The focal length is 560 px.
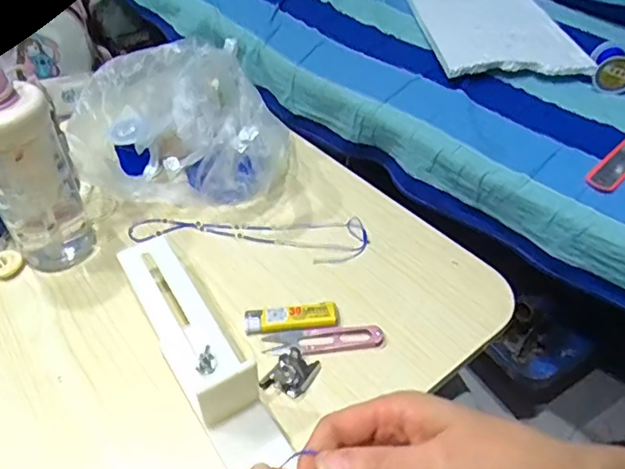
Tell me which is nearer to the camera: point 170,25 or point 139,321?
point 139,321

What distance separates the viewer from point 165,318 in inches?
18.86

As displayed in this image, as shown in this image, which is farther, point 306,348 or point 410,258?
point 410,258

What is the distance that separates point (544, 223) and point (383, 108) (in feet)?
0.916

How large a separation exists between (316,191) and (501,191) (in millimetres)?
248

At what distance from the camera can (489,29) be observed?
38.60 inches

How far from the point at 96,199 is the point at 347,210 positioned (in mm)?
283

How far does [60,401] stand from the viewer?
1.501 feet

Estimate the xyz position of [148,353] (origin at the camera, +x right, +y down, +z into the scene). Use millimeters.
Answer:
(-138, 101, 476)

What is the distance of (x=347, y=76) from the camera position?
89.7cm

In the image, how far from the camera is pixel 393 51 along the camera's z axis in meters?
0.916

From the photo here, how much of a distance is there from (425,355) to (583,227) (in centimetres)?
30.3

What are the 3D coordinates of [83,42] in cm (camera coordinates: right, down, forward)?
(-57.1, -47.7, 140.3)

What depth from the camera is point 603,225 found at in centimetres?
64.8

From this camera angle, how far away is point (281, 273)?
553 millimetres

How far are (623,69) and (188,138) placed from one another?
603mm

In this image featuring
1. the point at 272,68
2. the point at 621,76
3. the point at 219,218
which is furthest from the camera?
the point at 272,68

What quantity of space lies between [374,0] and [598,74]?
17.00 inches

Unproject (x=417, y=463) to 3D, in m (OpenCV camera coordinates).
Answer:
(0.047, 0.102, 0.252)

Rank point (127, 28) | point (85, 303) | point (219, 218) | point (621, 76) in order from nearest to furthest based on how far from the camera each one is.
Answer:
point (85, 303) < point (219, 218) < point (621, 76) < point (127, 28)

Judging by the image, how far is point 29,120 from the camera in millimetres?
473

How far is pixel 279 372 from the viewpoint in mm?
459

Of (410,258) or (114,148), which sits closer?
(410,258)
